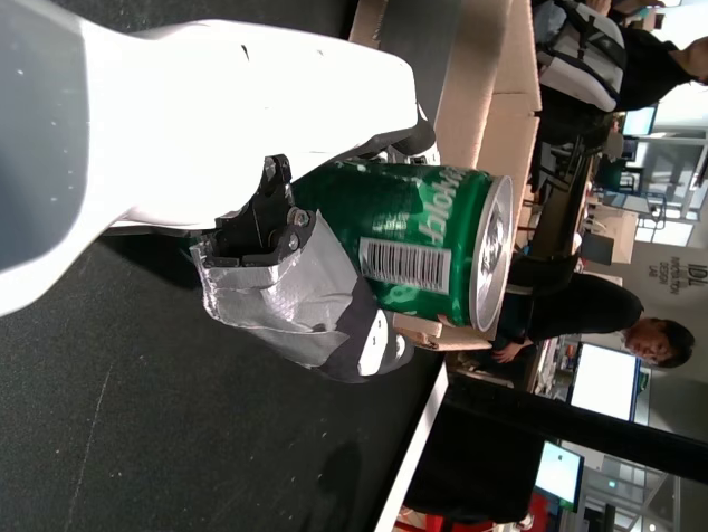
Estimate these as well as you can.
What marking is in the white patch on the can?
It has a barcode of dark vertical and thin lines.
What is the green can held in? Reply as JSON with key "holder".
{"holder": "robotic hand"}
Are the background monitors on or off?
They are on, with bright screens.
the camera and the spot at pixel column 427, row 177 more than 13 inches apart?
No.
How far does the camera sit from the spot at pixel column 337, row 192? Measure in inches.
5.8 inches.
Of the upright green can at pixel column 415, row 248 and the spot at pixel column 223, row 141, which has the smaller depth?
The spot at pixel column 223, row 141.
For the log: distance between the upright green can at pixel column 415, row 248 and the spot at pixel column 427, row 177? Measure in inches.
0.9 inches.
